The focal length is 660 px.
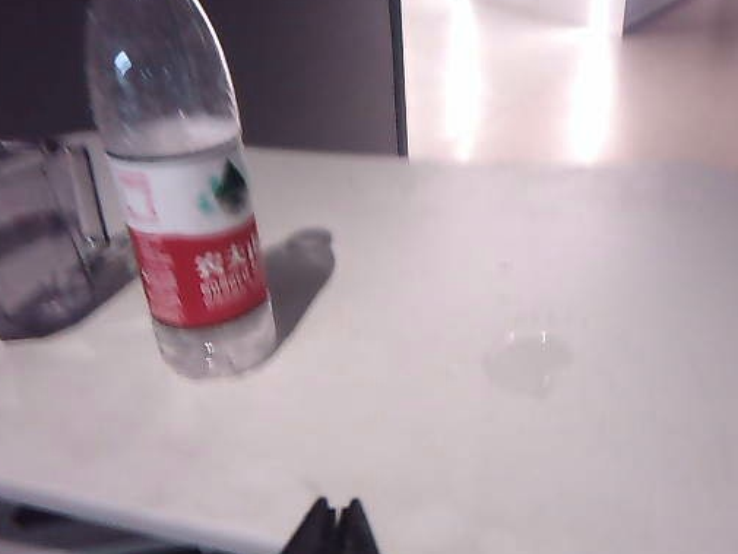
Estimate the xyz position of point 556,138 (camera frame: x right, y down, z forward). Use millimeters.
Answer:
(774, -575, 2706)

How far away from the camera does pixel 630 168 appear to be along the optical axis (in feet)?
1.938

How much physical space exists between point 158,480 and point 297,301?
15.4cm

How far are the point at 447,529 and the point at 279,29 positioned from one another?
176.0 centimetres

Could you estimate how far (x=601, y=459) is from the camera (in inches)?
11.65

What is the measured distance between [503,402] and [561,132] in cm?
263.0

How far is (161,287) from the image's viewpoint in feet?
1.113

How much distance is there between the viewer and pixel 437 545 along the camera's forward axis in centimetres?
26.5

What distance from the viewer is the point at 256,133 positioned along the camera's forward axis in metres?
1.857

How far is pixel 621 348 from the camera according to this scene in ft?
1.193

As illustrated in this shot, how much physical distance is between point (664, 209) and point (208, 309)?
1.193ft

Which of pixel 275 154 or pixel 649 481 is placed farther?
pixel 275 154

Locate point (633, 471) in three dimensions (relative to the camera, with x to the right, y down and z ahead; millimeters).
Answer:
(116, 85, 288)

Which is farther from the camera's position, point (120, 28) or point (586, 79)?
point (586, 79)

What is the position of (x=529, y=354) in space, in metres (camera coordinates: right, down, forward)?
(0.090, 0.043, 0.367)

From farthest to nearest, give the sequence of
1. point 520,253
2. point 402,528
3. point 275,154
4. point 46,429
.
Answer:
point 275,154 → point 520,253 → point 46,429 → point 402,528

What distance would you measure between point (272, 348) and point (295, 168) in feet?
0.992

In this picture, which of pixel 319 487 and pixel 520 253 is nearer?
pixel 319 487

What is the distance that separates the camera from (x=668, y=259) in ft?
1.460

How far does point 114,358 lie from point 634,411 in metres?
0.287

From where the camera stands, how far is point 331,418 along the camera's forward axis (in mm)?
335

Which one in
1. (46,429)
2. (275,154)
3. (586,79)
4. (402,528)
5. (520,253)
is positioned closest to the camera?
(402,528)

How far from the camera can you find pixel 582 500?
0.277 m
